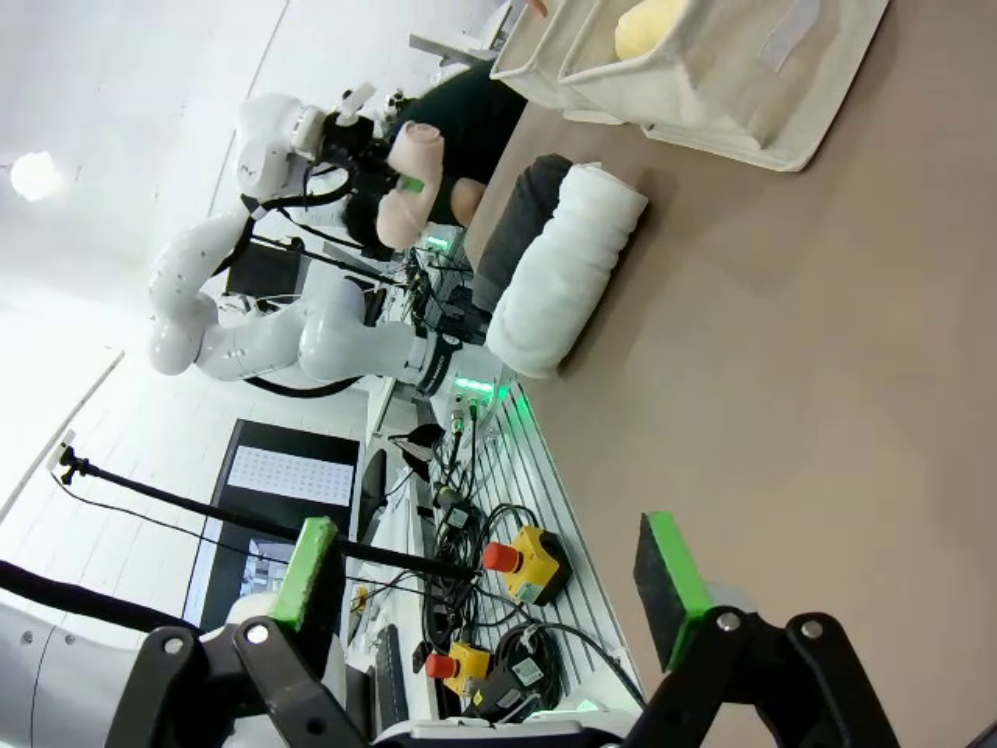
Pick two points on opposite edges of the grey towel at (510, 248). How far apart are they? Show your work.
Physical size ≈ 21.7 cm
Edge pixels: (482, 309), (554, 155)
Size in the image = √((554 - 482)² + (309 - 155)²) = 170 px
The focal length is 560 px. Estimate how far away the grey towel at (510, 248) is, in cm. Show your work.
Depth = focal length × physical size / size in the image = 560 × 21.7 / 170 = 71.5 cm
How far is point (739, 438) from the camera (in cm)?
32.7
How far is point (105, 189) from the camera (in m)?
3.768
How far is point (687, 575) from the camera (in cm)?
11.5
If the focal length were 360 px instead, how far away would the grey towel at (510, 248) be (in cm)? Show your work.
Depth = focal length × physical size / size in the image = 360 × 21.7 / 170 = 46.0 cm
